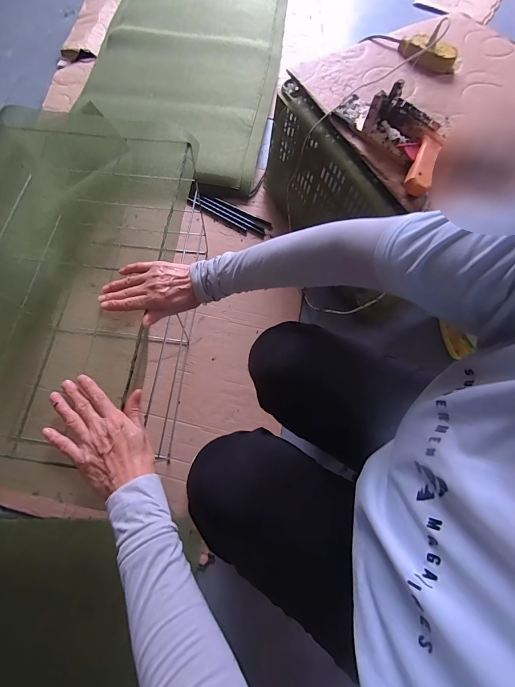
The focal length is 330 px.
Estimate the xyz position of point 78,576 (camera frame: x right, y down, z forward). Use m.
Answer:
(-0.441, 0.546, 0.849)

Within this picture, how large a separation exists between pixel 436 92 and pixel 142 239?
2.663 feet

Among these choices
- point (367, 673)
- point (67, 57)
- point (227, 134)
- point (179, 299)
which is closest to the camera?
point (367, 673)

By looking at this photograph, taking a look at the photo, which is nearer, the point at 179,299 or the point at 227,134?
the point at 179,299

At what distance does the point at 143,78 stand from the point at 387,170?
1039 millimetres

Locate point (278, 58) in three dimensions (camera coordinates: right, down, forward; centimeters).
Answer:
(7.8, -115.6, 118.1)

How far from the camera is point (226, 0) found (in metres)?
1.211

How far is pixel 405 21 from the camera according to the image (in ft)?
4.373

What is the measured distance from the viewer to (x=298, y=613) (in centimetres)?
40.8

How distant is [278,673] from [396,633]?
0.720 meters

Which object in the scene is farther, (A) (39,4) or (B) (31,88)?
(A) (39,4)

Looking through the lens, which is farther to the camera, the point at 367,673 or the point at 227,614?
the point at 227,614

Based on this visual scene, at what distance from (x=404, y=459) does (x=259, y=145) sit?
104.3 centimetres

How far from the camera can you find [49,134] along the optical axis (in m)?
0.583

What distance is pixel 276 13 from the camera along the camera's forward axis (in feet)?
3.916

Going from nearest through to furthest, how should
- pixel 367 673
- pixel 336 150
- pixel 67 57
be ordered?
pixel 367 673
pixel 336 150
pixel 67 57

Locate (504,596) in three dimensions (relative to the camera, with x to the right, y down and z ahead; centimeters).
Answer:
(13.5, 13.6, 21.8)

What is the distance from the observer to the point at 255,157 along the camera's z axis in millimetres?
996

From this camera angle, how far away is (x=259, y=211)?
3.214 feet

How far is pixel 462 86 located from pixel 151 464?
983mm

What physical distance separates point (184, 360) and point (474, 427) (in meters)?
0.686

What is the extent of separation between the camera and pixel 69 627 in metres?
0.787

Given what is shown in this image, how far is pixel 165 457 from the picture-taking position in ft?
2.630
